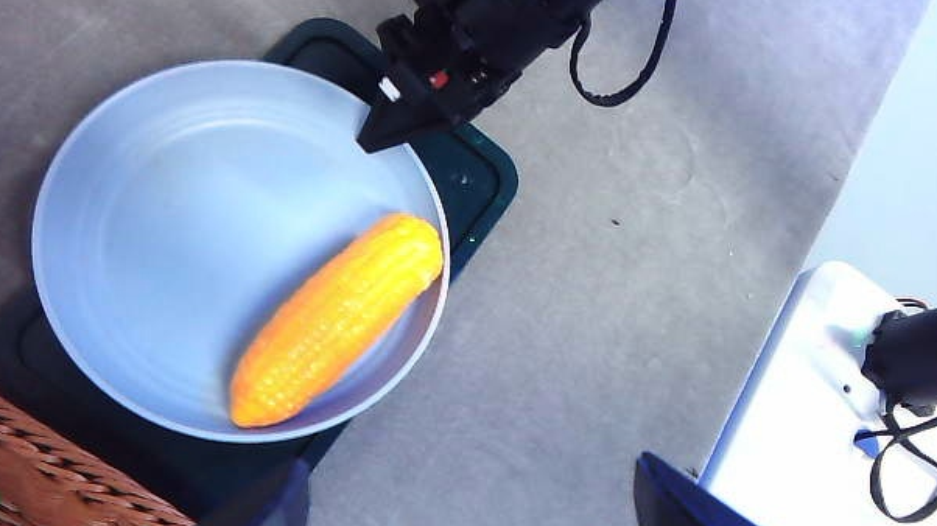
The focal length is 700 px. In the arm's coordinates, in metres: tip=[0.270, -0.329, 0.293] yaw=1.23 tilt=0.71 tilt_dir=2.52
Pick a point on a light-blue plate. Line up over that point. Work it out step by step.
Light-blue plate: at (218, 179)
Going straight down, the gripper lands at: (360, 520)
Error right in the picture ~ -0.087 m
Error up in the picture ~ 0.180 m
Picture right, in the arm's axes = (cos(yaw), sin(yaw)) = (cos(1.23), sin(1.23)) = (0.334, 0.942)
Picture up, in the arm's axes = (-sin(yaw), cos(yaw)) = (-0.942, 0.334)
Move = error right * picture right + error up * picture up = -0.087 * (0.334, 0.942) + 0.180 * (-0.942, 0.334) = (-0.199, -0.022) m
Target = tip + move = (0.270, -0.329) + (-0.199, -0.022) = (0.071, -0.351) m
Length of the move = sqrt((-0.199)**2 + (-0.022)**2) = 0.200 m
Lined up before the move (within 0.02 m)? 0.200 >= 0.02, so no
